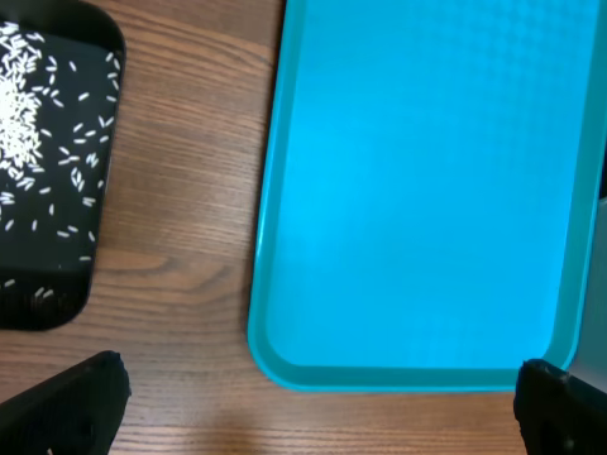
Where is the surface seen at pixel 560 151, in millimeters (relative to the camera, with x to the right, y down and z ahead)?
(236, -70, 364)

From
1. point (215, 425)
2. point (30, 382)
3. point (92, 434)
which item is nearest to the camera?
point (92, 434)

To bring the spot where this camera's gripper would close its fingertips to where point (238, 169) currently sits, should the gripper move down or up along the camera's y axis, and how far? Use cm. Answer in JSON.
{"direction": "up", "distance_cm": 7.5}

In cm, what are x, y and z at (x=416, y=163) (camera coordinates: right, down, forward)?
(9.2, -5.2, 33.0)

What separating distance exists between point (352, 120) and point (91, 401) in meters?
0.271

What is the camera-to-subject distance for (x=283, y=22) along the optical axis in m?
0.288

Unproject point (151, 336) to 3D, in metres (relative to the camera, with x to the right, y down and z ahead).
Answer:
(-0.105, 0.076, 0.289)

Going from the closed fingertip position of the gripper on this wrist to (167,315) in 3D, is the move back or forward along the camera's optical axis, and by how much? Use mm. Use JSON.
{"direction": "forward", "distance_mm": 195}

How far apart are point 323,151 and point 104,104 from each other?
5.93 inches

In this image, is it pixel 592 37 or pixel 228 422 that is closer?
pixel 228 422

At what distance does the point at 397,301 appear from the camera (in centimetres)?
33.2

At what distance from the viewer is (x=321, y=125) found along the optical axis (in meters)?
0.308

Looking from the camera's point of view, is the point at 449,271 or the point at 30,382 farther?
the point at 449,271

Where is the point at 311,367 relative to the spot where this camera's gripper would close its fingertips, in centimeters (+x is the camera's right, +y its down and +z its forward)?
(0.3, 7.4, 22.2)

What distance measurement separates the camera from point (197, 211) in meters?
0.291

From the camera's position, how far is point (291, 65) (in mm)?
297

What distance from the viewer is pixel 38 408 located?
69 millimetres

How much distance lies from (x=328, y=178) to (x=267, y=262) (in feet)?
0.254

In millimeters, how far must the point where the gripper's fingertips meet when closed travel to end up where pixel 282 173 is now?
220

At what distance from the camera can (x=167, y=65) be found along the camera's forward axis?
28.1 centimetres

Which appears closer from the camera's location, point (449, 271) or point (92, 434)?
point (92, 434)

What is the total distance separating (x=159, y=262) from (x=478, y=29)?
314mm

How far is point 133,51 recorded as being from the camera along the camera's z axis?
27.6 cm

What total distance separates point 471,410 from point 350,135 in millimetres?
263

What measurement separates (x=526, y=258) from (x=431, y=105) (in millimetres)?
164

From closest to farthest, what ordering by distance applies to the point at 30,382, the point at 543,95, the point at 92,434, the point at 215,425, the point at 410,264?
the point at 92,434 < the point at 30,382 < the point at 215,425 < the point at 410,264 < the point at 543,95

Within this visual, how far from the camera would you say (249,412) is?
0.309 m
